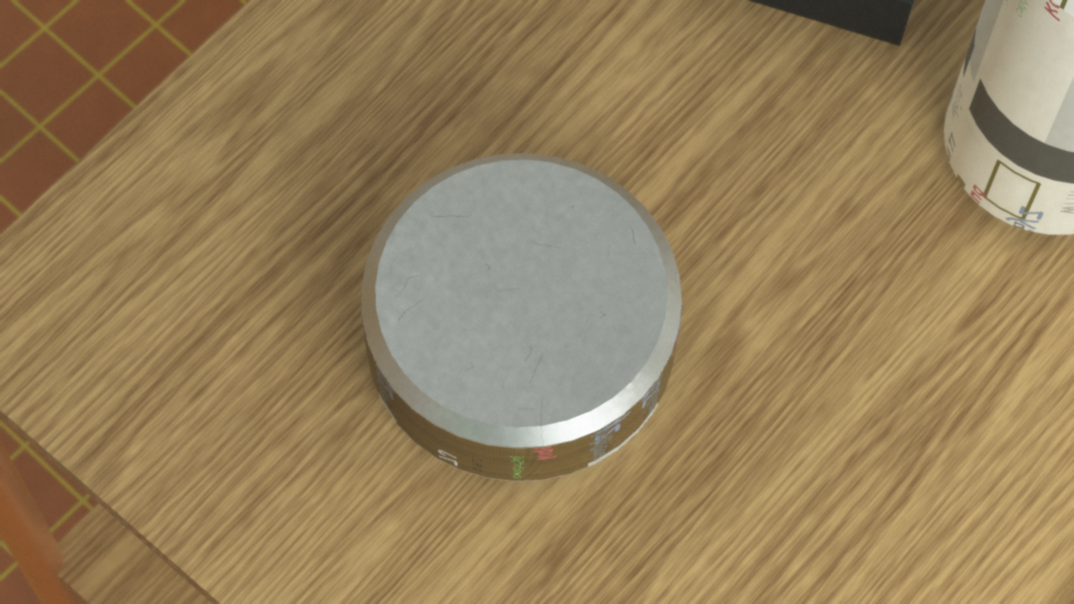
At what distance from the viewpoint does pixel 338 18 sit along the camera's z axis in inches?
28.26

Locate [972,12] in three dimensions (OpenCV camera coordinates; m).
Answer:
(0.128, -0.085, 0.721)

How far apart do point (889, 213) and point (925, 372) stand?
49mm

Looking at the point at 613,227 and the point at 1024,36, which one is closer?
the point at 1024,36

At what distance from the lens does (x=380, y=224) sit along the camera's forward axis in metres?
0.69

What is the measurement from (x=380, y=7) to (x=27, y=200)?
1.663 feet

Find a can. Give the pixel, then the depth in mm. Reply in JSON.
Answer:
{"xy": [521, 316], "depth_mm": 643}

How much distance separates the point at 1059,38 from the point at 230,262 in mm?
237

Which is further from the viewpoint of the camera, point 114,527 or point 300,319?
point 114,527

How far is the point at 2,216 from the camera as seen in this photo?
3.870 ft

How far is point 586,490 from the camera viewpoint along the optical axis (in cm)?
66.1

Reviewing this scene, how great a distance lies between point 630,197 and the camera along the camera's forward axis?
2.164 ft

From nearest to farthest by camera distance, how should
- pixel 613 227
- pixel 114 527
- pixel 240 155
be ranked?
pixel 613 227 → pixel 240 155 → pixel 114 527

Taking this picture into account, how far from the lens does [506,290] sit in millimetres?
646

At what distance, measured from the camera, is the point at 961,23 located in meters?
0.72

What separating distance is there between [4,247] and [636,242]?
179mm

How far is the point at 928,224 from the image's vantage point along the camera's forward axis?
69.3 centimetres

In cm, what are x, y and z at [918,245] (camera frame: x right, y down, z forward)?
(10.7, -1.6, 69.1)
